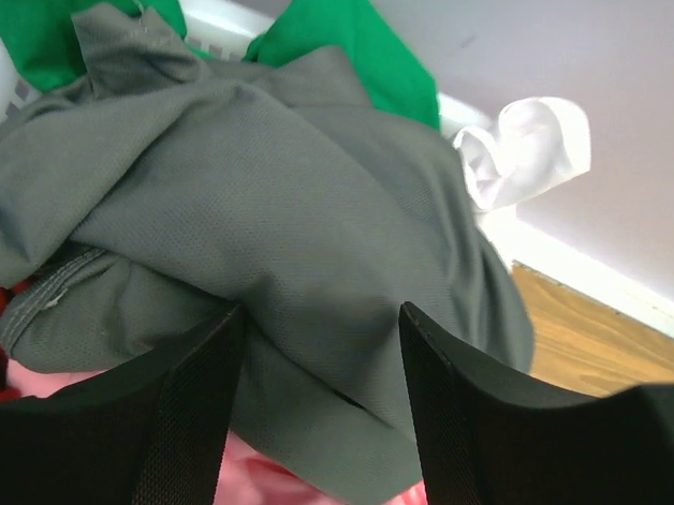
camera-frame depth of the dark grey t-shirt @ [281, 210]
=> Around 5.4 inches.
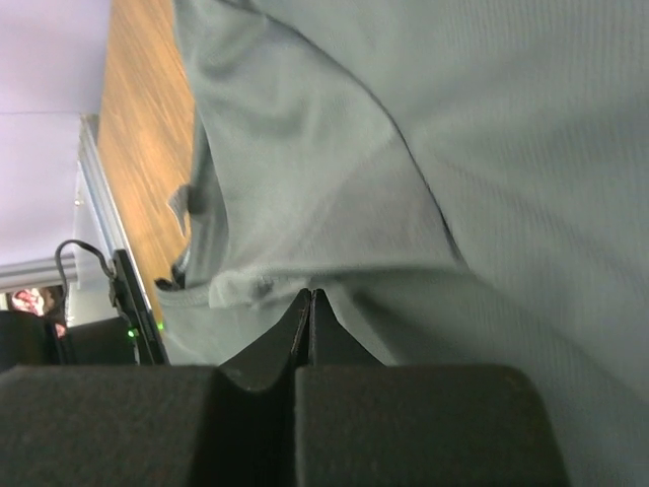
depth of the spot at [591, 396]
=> Around 3.8 inches.
